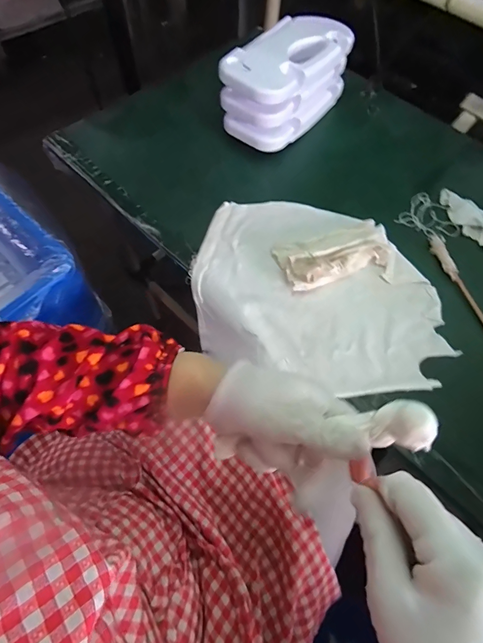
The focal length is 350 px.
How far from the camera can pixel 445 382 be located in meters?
0.459

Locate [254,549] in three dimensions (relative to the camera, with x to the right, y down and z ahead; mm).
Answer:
(14, 240, 364)

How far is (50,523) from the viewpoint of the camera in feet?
0.639

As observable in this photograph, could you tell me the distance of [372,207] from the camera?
0.603m

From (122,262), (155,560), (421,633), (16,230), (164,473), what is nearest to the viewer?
(421,633)

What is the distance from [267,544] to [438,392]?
0.283 m

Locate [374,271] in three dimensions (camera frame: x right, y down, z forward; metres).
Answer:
(0.204, -0.077, 0.533)

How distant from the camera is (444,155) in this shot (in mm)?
655

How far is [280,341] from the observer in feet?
1.539

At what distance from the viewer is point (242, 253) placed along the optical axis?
1.776 ft

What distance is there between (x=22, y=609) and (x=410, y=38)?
120.3 centimetres

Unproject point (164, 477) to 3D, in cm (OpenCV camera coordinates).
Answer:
(-8.3, 16.8, 37.6)

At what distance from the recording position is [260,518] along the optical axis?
38.2 cm

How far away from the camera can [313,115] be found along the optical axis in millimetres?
661

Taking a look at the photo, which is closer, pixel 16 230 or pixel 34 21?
pixel 16 230

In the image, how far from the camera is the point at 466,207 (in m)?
0.583

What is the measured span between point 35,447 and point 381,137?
785mm

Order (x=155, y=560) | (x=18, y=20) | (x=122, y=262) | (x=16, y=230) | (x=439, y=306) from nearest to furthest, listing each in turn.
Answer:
1. (x=155, y=560)
2. (x=439, y=306)
3. (x=16, y=230)
4. (x=122, y=262)
5. (x=18, y=20)

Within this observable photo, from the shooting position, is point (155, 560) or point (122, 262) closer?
point (155, 560)

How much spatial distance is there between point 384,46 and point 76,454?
3.715 feet

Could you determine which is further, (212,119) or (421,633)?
(212,119)

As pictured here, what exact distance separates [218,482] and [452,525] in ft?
0.918

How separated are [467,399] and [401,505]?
0.324 m
